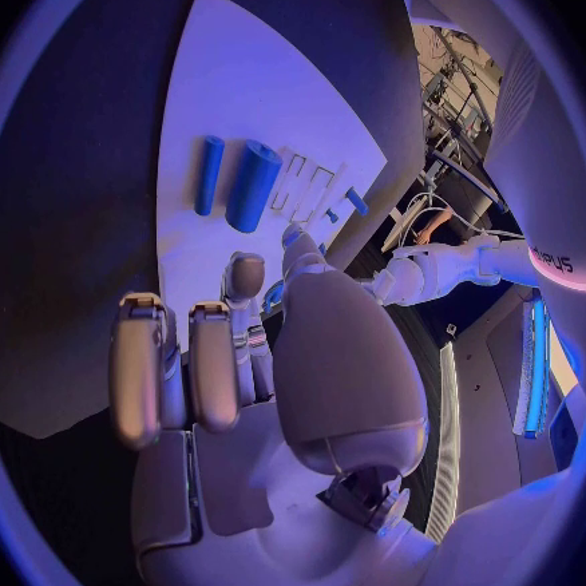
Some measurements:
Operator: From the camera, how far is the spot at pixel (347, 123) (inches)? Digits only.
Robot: 6.7
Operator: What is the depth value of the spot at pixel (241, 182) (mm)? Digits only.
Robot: 123
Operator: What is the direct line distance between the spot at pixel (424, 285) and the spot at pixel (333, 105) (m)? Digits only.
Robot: 0.389
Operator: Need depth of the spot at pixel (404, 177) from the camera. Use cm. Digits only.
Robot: 46.9
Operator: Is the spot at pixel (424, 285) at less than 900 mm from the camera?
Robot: Yes
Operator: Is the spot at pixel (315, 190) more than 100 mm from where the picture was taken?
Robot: Yes
